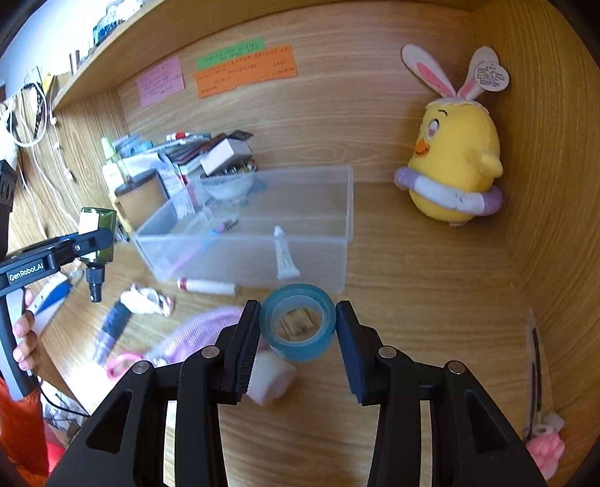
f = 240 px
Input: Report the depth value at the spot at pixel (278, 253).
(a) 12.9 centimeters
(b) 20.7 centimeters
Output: b
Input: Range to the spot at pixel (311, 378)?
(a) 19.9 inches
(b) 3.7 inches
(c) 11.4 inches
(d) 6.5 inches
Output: d
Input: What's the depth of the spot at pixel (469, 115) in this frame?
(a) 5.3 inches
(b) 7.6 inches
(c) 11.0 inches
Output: b
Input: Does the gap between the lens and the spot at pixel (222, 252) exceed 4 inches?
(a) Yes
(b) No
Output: a
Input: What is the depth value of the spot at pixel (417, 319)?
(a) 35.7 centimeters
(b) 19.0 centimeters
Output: b
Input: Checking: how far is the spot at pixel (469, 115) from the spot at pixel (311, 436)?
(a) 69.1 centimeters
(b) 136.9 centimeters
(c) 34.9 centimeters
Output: c
